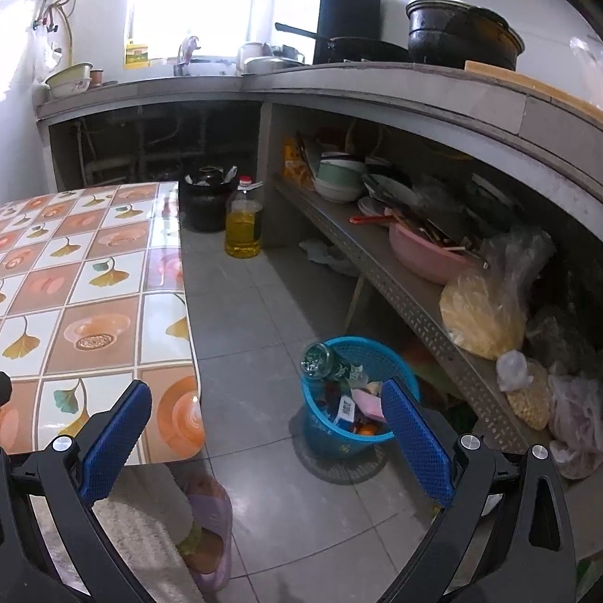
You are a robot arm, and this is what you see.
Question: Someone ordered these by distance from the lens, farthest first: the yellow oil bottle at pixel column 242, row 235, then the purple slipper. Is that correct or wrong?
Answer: Correct

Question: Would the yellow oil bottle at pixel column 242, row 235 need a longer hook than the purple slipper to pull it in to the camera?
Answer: Yes

